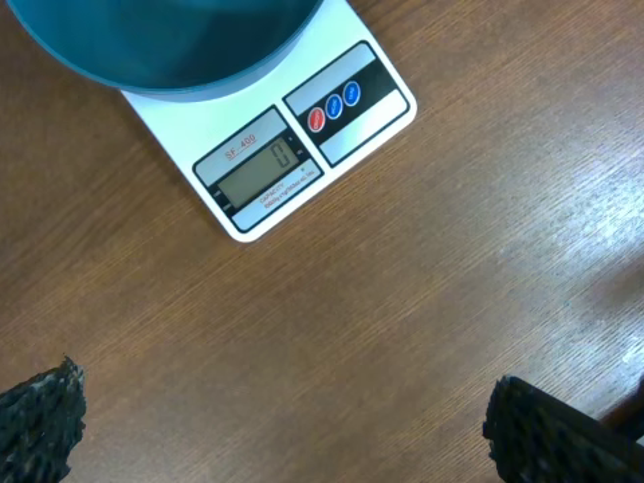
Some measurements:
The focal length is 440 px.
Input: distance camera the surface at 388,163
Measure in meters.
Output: Approximately 0.309 meters.
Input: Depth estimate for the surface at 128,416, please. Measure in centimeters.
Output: Roughly 28.9 centimeters from the viewpoint.
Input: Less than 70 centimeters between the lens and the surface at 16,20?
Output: yes
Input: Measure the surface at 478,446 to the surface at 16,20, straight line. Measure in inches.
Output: About 17.3 inches apart.
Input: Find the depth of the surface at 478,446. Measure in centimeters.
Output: Roughly 31.1 centimeters.
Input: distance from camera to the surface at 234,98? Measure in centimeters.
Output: Around 27.7 centimeters.
